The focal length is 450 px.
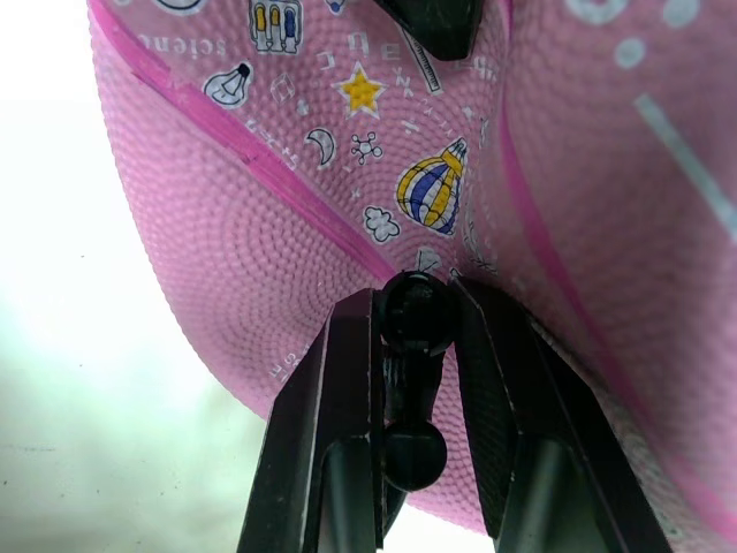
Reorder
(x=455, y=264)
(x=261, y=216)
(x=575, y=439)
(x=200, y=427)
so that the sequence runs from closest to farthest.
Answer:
(x=575, y=439) < (x=261, y=216) < (x=455, y=264) < (x=200, y=427)

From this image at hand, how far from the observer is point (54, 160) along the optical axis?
0.122 meters

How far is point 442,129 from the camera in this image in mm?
90

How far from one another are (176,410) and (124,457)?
1.9cm

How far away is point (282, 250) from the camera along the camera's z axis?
0.088m

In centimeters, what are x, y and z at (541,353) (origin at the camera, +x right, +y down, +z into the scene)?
(2.6, 1.2, 6.8)

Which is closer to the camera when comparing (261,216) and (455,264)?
(261,216)

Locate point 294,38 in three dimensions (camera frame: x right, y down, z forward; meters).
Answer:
(-0.012, -0.038, 0.072)

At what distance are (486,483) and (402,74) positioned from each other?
7.1 centimetres

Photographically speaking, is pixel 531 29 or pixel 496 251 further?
pixel 496 251

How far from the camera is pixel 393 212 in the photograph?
10.0 cm

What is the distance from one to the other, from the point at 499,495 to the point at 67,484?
0.123 meters

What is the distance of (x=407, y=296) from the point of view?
0.089 meters

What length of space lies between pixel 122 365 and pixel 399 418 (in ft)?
0.284

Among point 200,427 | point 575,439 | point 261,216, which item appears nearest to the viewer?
point 575,439

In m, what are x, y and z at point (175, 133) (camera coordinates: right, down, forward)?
(-0.031, -0.022, 0.071)

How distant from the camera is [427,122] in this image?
0.291ft

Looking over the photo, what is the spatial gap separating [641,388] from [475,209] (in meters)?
0.043

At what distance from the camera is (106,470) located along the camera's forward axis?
13.0 centimetres

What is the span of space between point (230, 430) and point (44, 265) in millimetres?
72

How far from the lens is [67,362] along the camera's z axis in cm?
12.5

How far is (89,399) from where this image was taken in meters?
0.127

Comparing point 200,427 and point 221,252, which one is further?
point 200,427
